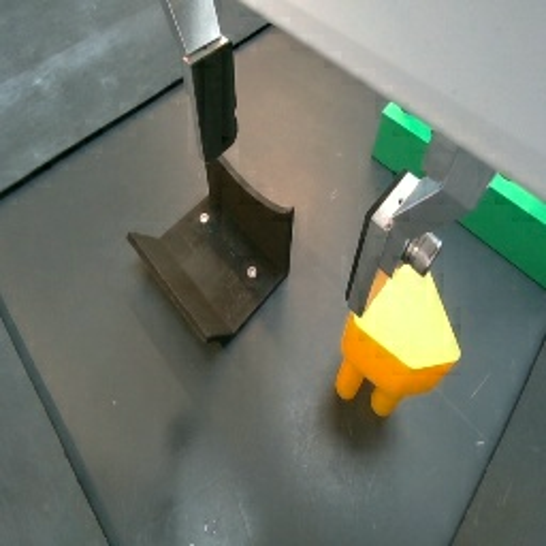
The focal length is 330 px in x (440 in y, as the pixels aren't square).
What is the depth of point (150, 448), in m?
0.271
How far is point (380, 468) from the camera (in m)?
0.265
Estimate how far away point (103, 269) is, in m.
0.346
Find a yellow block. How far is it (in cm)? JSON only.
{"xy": [404, 342], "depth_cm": 20.3}
